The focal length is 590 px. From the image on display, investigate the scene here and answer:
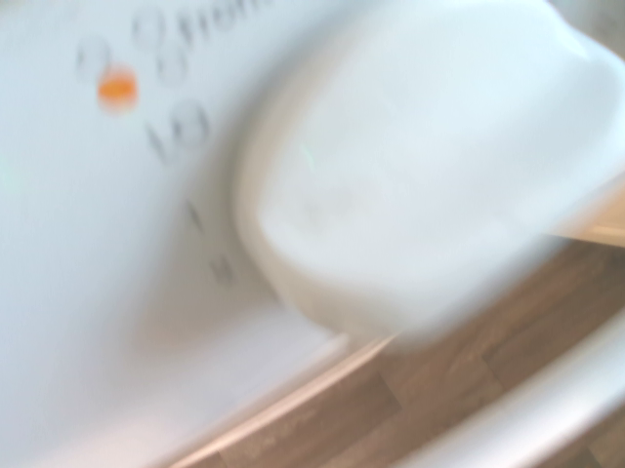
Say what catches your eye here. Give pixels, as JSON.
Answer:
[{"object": "blurred white knob", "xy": [420, 166]}]

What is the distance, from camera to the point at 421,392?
971 millimetres

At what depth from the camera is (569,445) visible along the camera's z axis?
3.115 ft

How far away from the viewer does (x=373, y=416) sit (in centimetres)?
96.2

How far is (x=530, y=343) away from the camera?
0.99 meters

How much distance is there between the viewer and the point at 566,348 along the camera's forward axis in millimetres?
991

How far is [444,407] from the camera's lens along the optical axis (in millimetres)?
966

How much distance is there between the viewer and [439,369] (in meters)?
0.98

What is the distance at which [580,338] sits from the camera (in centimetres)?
99.4
